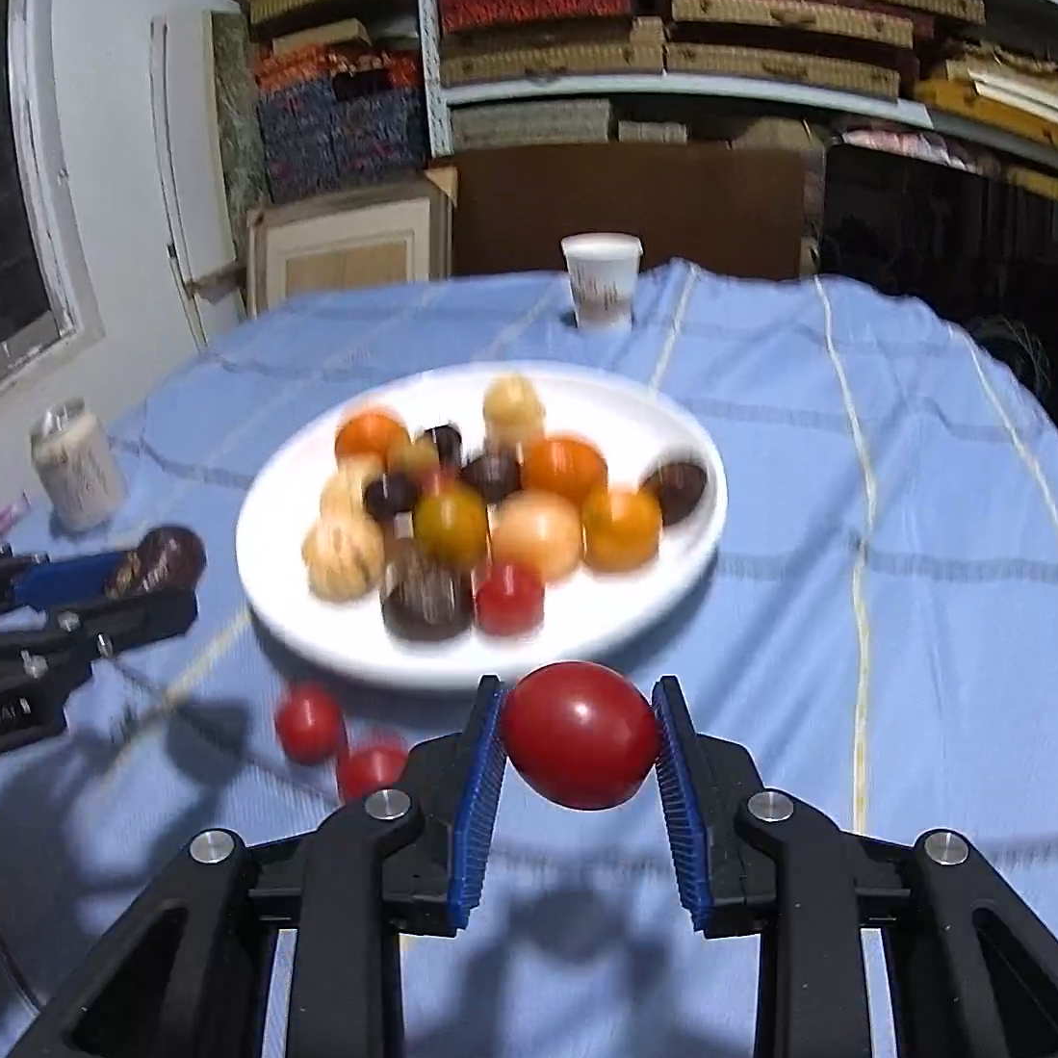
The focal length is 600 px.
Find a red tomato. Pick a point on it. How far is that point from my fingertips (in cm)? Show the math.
Where the fingertips would meet: at (585, 707), depth ≈ 12.9 cm
Red tomato: at (580, 736), depth ≈ 10.1 cm
Ahead = object depth − fingertip depth = 10.1 − 12.9 = -2.8 cm
Right of the fingertips ≈ -0.1 cm
Down from the fingertips ≈ -0.2 cm
Distance = √(ahead² + right² + down²) = √((-2.8)² + (-0.1)² + (-0.2)²) = 2.8 cm
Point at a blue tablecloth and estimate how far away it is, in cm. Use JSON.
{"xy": [963, 562], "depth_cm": 28.0}
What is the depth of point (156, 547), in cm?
16.3
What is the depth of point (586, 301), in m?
0.518
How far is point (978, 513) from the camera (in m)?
0.309
